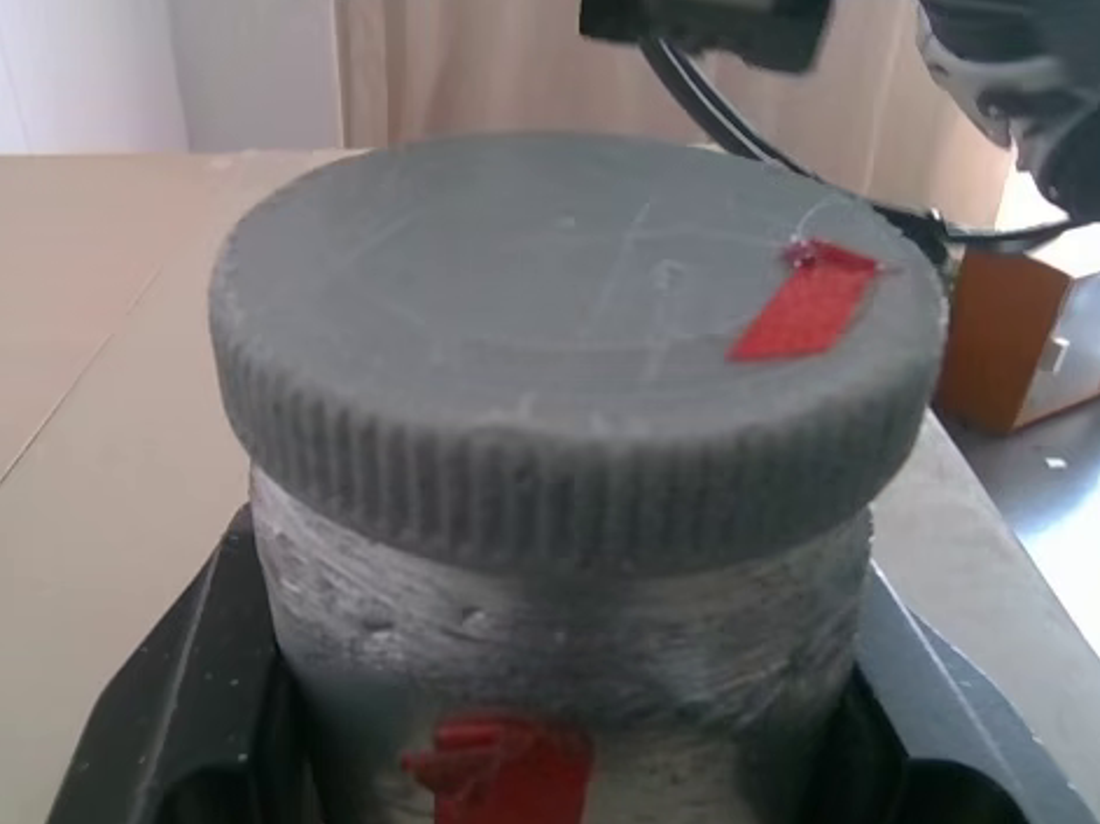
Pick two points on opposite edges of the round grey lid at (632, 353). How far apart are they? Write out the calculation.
Actual size ≈ 4.4 cm
Endpoints: (218, 353), (940, 353)
Apparent size = 940 - 218 = 722 px
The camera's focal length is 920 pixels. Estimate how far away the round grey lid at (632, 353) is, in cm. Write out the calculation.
Depth = focal length * actual size / apparent size = 920 * 4.4 / 722 = 5.6 cm
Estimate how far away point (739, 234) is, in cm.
6.3
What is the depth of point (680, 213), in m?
0.065
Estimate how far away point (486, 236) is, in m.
0.063
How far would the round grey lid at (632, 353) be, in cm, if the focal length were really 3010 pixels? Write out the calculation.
Depth = focal length * actual size / apparent size = 3010 * 4.4 / 722 = 18.3 cm
